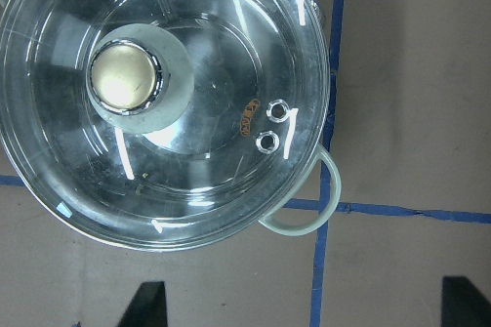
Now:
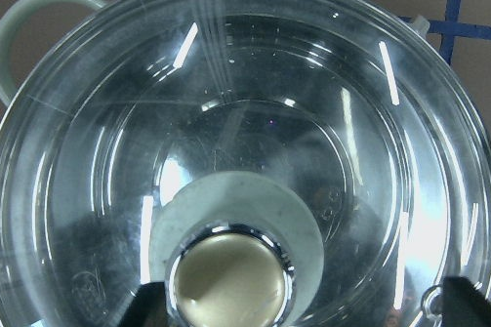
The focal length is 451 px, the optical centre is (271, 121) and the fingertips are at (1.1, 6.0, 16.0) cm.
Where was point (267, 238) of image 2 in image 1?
[150, 52]
